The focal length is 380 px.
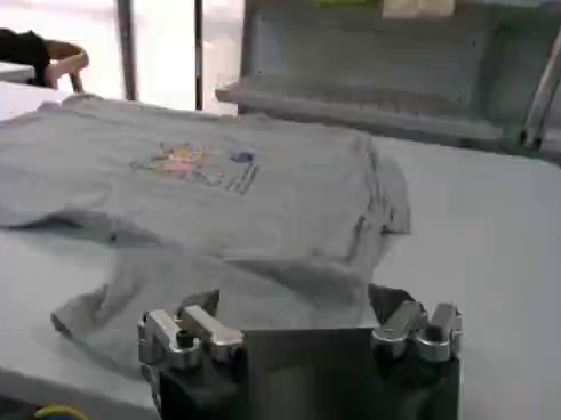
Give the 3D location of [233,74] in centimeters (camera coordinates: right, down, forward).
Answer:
(-22.2, -64.3, 181.5)

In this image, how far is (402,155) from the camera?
23.92 inches

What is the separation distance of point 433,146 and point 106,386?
2.088ft

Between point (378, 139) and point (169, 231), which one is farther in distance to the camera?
point (378, 139)

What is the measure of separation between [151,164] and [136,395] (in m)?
0.333

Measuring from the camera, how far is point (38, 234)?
31.5 cm

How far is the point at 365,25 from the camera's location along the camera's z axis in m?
1.421

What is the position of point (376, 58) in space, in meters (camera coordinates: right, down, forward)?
(0.372, -0.584, 1.461)

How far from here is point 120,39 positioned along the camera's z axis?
1.902 meters

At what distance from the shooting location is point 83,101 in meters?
0.721

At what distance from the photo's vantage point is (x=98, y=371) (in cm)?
20.2

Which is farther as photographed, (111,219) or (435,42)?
(435,42)

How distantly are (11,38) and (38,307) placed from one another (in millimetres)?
2045

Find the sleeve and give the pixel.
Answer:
(214,285)

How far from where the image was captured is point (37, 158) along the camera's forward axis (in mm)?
462

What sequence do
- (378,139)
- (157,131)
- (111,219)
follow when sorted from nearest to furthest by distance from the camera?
1. (111,219)
2. (157,131)
3. (378,139)

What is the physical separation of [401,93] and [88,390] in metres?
1.494

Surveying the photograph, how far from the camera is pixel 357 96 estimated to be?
134.6 cm
